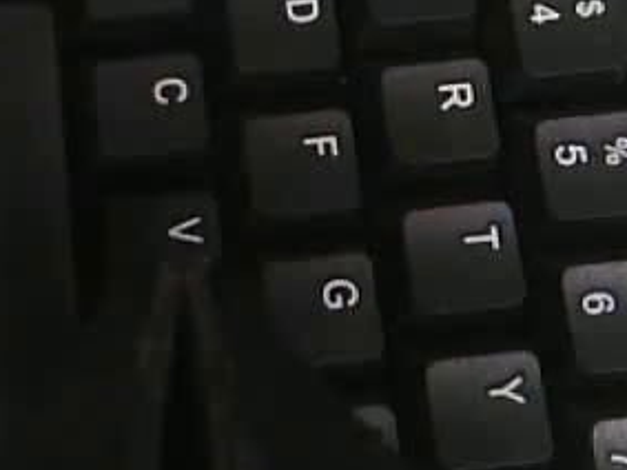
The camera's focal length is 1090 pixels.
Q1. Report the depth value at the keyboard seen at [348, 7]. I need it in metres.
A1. Around 0.148 metres.

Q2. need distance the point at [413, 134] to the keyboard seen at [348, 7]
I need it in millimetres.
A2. Around 19 millimetres.

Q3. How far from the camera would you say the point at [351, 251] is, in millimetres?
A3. 145 millimetres or so.

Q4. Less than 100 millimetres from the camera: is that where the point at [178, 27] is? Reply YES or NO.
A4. NO.

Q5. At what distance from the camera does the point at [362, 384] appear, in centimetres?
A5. I'd say 14.4 centimetres.

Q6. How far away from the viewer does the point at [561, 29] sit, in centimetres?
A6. It's 15.1 centimetres away.

